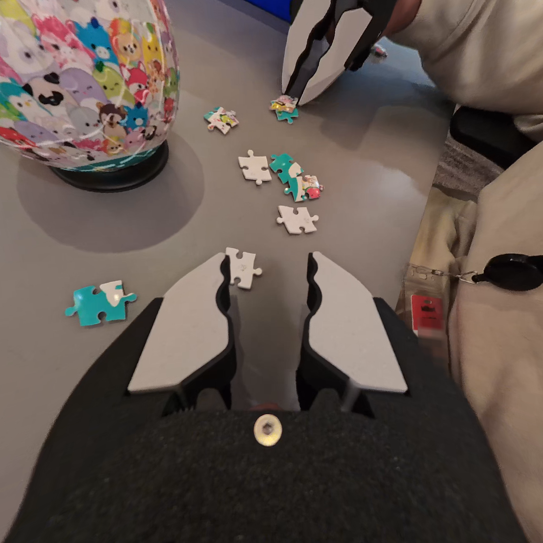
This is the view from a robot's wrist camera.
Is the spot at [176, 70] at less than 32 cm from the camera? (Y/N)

Y

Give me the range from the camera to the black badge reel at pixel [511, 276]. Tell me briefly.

The camera is 18.3 cm from the black badge reel at pixel [511, 276].

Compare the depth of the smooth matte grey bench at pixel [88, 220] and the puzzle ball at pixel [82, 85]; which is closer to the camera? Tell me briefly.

Pretty sure it's the puzzle ball.

